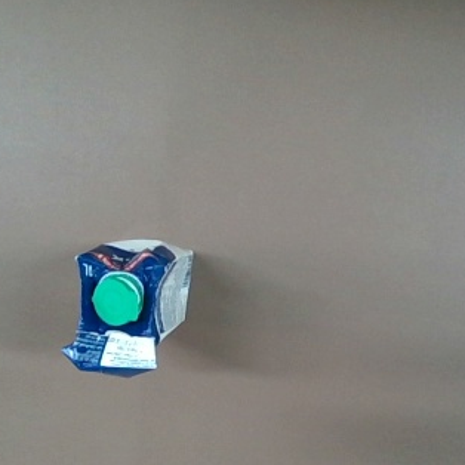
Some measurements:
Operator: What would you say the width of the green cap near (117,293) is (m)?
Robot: Approximately 0.032 metres
